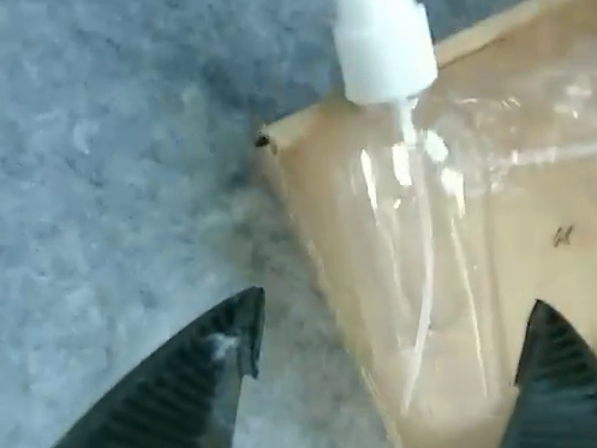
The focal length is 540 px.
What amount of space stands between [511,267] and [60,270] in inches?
6.11

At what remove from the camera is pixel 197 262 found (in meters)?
0.181

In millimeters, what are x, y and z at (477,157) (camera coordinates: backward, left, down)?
(-192, -64, -24)

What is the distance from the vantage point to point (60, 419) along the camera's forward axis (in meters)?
0.179

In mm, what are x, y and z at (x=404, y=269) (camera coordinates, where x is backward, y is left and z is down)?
(-192, -38, 16)

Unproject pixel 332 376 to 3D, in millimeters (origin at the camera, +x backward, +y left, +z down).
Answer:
(-192, -12, 54)

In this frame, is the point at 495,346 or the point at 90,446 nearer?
the point at 90,446

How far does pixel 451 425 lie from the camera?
20.1cm

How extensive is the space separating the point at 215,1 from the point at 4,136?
77 millimetres

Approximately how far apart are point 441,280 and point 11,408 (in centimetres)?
14.8

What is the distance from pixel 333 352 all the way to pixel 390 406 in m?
0.029

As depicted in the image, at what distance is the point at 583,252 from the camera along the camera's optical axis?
0.203 metres

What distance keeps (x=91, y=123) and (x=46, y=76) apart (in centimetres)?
1.9

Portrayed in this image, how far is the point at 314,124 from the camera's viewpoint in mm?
142

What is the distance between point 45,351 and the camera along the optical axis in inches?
6.91

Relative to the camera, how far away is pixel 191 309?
0.182 meters

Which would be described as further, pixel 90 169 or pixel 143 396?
pixel 90 169

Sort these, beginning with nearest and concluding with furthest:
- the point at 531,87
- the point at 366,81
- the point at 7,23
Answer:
the point at 366,81 → the point at 7,23 → the point at 531,87

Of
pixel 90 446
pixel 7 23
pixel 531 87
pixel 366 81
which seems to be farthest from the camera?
pixel 531 87

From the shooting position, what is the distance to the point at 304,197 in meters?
0.183

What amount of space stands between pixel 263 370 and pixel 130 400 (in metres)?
0.102

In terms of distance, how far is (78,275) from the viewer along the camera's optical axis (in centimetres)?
17.5

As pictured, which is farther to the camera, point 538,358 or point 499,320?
point 499,320
